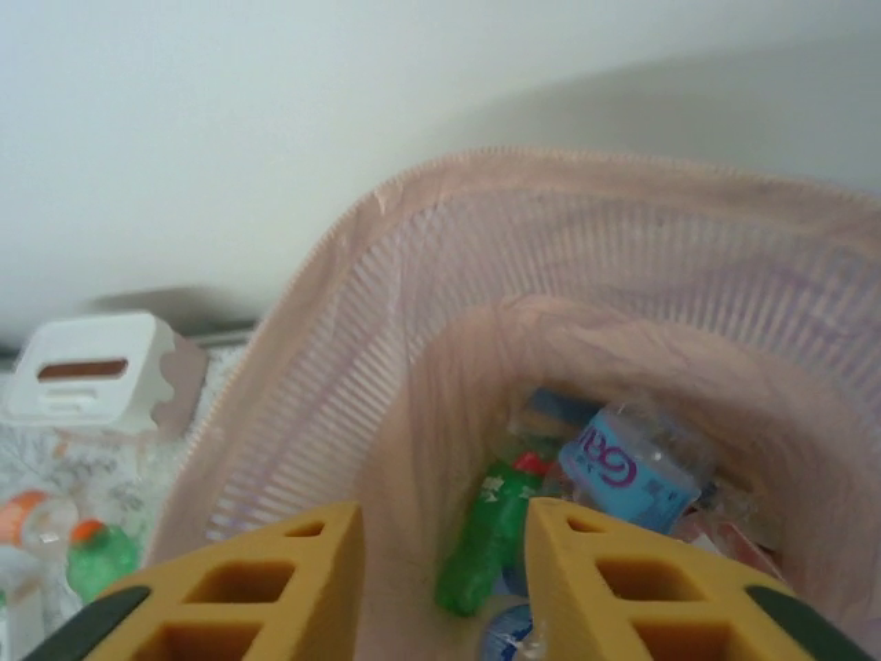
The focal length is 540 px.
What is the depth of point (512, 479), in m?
0.388
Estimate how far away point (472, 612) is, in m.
0.383
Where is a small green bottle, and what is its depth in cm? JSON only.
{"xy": [482, 544], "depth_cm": 38.2}
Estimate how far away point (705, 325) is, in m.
0.260
